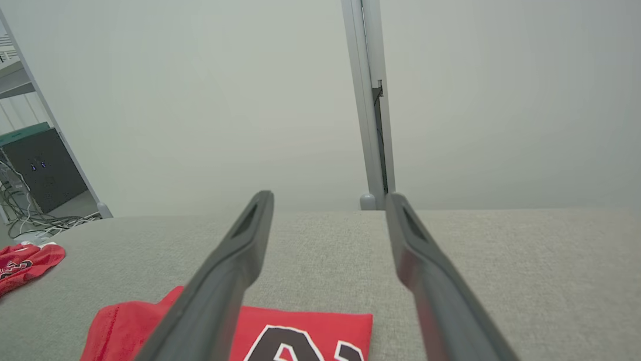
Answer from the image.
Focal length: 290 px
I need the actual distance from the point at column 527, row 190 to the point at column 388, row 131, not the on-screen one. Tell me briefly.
Roughly 12.5 inches in a straight line.
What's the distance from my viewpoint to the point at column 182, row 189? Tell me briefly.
Depth: 34.8 inches.
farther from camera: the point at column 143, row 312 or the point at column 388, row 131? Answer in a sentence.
I think the point at column 388, row 131.
